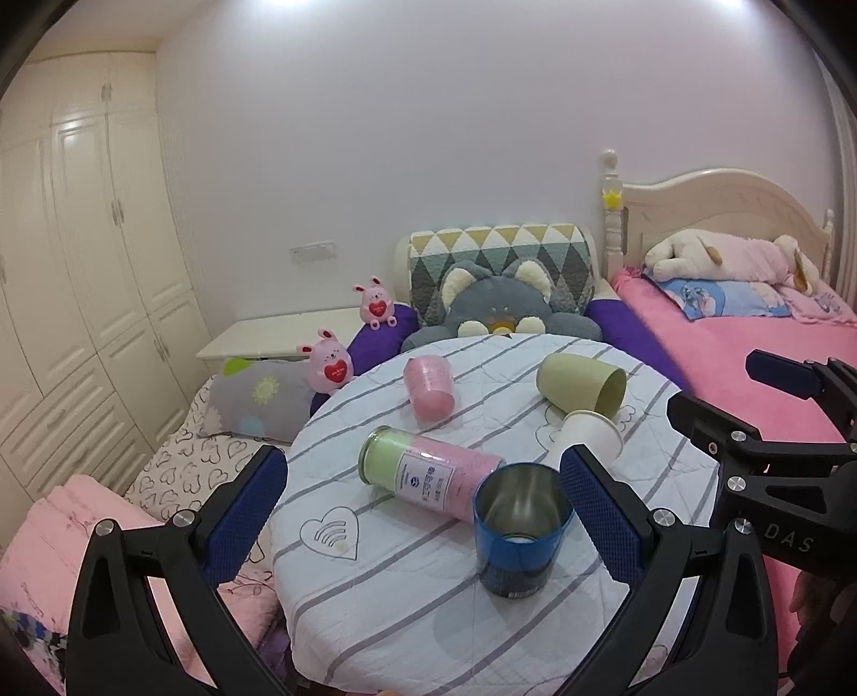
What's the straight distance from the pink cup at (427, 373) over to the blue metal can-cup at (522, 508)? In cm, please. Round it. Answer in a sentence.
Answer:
A straight line from the pink cup at (427, 373) to the blue metal can-cup at (522, 508) would be 23 cm long.
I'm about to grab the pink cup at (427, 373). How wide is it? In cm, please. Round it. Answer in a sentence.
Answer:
The estimated width of the pink cup at (427, 373) is 6 cm.
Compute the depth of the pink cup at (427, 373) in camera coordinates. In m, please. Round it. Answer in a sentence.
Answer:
The distance between the lens and the pink cup at (427, 373) is 0.42 m.
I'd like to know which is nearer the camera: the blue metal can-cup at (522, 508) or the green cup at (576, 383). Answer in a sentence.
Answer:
Between the blue metal can-cup at (522, 508) and the green cup at (576, 383), the one closer to the camera is the blue metal can-cup.
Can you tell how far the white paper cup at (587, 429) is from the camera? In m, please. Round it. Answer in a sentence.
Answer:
From the lens, the white paper cup at (587, 429) is about 0.27 m away.
